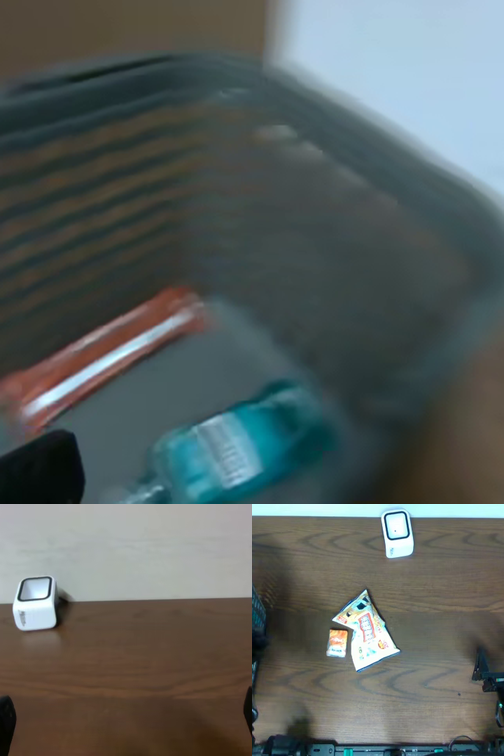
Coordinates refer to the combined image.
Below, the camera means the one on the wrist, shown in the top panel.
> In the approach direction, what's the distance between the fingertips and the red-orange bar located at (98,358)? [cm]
30.0
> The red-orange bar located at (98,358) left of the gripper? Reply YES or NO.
YES
